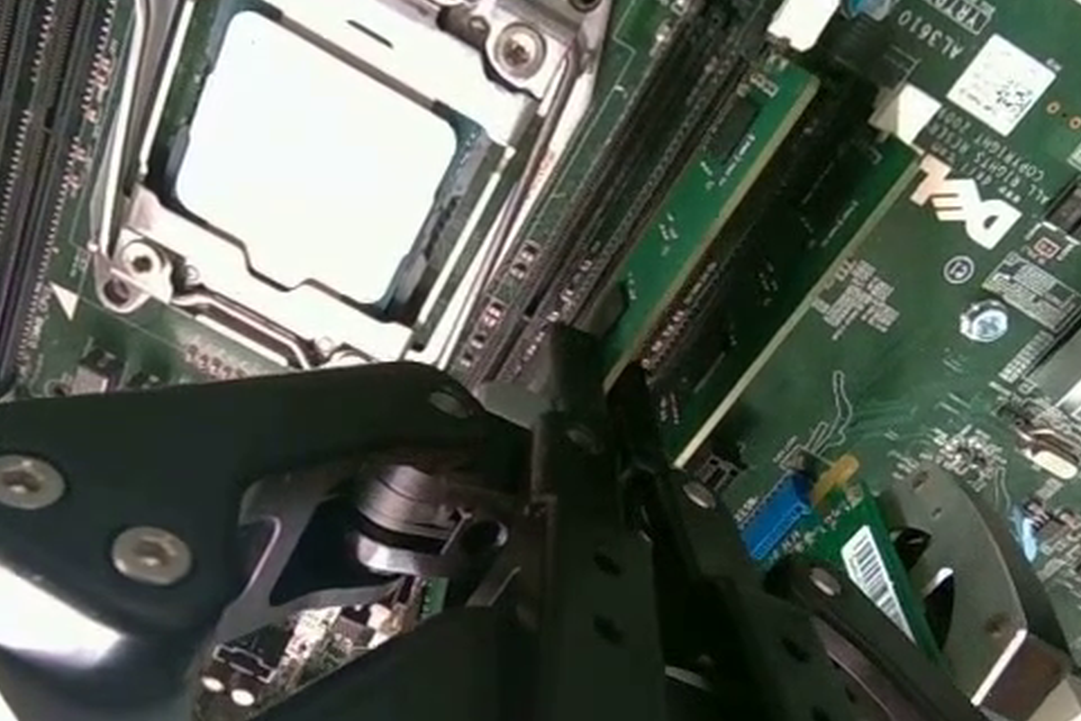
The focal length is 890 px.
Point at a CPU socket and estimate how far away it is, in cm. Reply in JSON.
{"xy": [349, 120], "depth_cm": 15.4}
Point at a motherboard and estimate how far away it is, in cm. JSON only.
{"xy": [873, 165], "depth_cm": 13.2}
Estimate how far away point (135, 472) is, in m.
0.081
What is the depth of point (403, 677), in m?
0.078
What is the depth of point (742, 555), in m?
0.120
